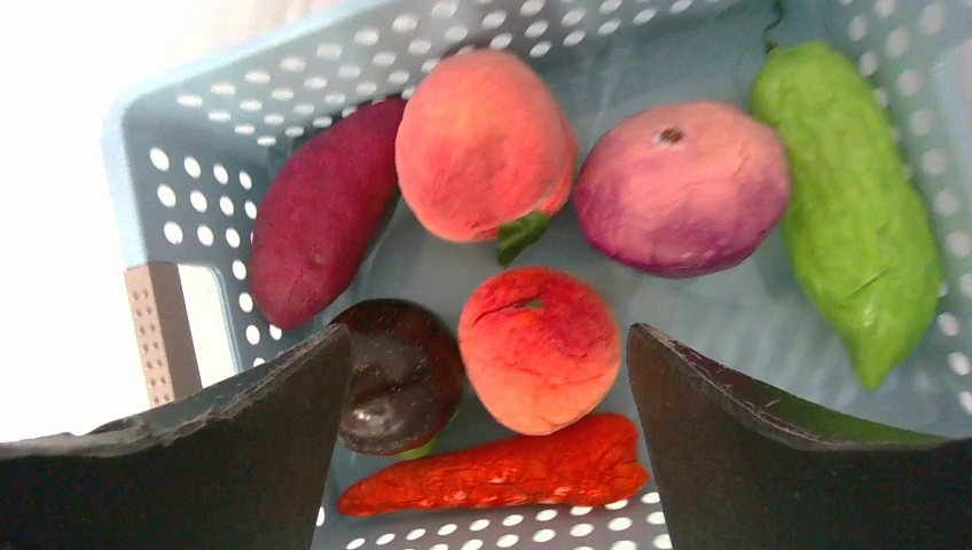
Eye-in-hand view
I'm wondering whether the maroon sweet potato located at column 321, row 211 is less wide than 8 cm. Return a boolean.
True
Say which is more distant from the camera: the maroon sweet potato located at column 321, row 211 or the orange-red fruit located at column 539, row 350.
The maroon sweet potato.
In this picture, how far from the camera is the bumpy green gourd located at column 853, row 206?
17.1 cm.
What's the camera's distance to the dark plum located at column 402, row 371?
18.9 cm.
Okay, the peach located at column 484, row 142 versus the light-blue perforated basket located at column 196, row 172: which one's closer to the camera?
The peach.
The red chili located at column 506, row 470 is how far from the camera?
19.8 cm.
